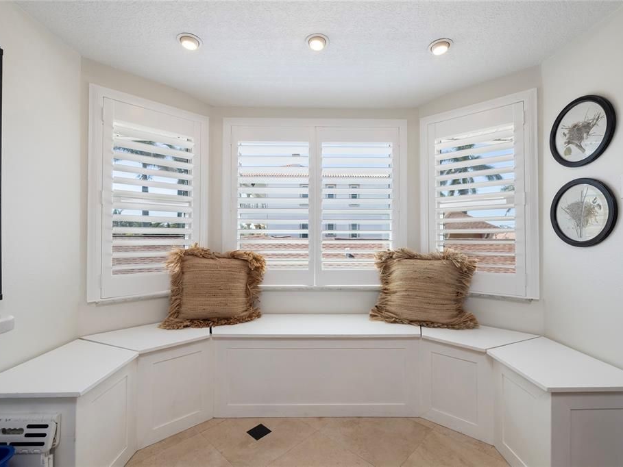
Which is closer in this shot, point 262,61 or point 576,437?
point 576,437

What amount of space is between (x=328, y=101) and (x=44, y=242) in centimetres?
212

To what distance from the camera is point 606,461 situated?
123 centimetres

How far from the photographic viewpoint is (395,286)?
2.11 m

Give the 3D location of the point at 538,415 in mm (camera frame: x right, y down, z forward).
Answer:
(1109, 888, 1309)

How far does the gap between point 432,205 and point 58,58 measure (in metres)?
2.71

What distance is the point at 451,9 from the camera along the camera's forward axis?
1385 mm

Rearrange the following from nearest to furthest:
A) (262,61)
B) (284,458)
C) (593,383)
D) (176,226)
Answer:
1. (593,383)
2. (284,458)
3. (262,61)
4. (176,226)

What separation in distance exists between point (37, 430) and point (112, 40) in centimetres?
205

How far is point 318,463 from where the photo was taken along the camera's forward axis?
4.93 feet

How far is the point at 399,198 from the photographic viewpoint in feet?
7.67

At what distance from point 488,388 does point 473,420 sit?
0.78 feet

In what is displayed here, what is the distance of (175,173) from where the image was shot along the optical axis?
85.0 inches

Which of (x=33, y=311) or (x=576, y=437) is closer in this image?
(x=576, y=437)

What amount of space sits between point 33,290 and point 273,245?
1.46m

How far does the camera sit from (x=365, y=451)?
157 centimetres

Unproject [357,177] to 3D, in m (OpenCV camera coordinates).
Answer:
(0.40, -0.48, 2.34)

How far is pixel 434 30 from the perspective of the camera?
1523 millimetres

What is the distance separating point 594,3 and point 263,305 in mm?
2734

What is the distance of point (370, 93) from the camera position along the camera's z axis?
2.15 m

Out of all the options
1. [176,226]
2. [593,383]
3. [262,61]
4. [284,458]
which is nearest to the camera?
[593,383]

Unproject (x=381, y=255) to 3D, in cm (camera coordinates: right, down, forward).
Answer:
(58, 18, 224)

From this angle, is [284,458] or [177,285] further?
[177,285]
